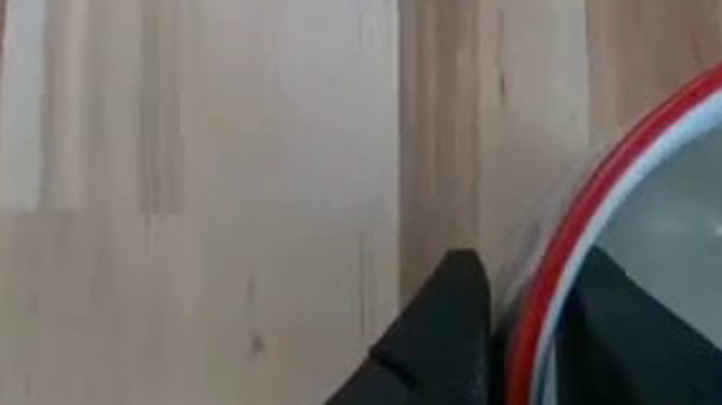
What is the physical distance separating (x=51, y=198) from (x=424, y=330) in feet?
0.419

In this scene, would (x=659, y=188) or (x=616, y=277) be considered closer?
(x=616, y=277)

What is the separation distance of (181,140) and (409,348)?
12.1 cm

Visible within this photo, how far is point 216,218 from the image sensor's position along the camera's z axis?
0.606ft

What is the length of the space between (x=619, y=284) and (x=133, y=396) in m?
0.123

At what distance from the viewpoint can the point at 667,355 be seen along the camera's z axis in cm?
7.4

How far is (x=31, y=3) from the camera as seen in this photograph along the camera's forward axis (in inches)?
7.43

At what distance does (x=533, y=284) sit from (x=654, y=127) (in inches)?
0.79

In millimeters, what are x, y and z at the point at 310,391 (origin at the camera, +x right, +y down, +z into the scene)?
(-10, 40, 182)

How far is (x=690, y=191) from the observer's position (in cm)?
15.5

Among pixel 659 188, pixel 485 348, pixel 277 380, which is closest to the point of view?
pixel 485 348

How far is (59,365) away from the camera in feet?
0.598

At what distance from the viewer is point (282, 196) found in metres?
0.185

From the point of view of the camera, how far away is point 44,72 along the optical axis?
0.615 feet

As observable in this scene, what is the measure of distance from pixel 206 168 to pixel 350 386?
122 mm

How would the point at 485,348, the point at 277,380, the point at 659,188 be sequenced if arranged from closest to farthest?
1. the point at 485,348
2. the point at 659,188
3. the point at 277,380

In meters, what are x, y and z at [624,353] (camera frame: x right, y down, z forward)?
(0.025, 0.014, 0.076)

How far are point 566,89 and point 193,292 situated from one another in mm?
95

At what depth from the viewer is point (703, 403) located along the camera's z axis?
0.065m

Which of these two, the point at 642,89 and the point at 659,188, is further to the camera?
the point at 642,89

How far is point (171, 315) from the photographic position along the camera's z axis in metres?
0.183

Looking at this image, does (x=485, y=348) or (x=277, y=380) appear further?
(x=277, y=380)

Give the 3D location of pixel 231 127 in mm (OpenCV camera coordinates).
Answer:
(-28, -17, 186)
